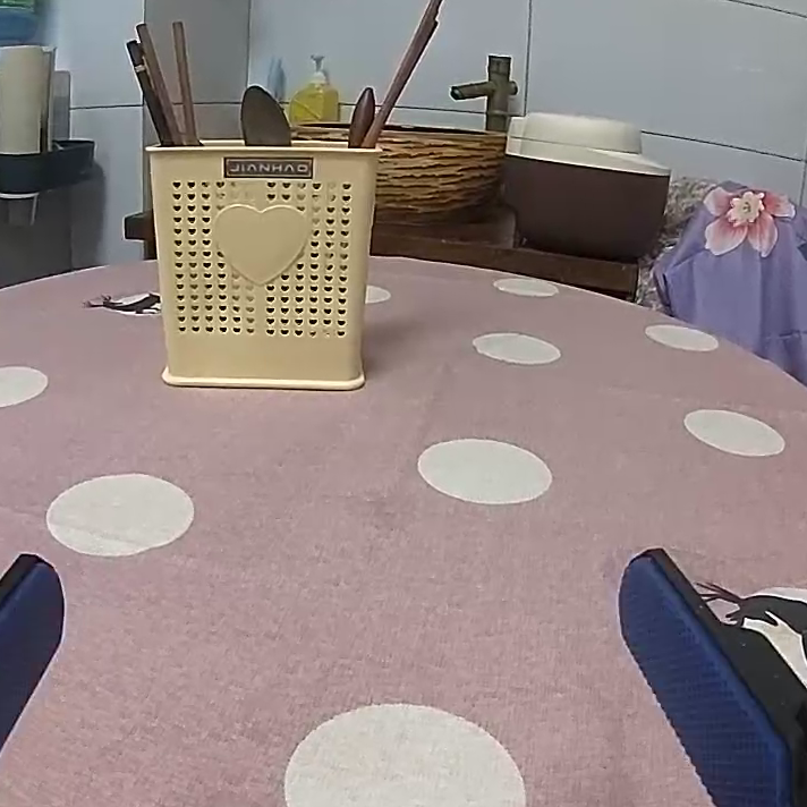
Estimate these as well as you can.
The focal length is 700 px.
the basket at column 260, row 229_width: 13 cm
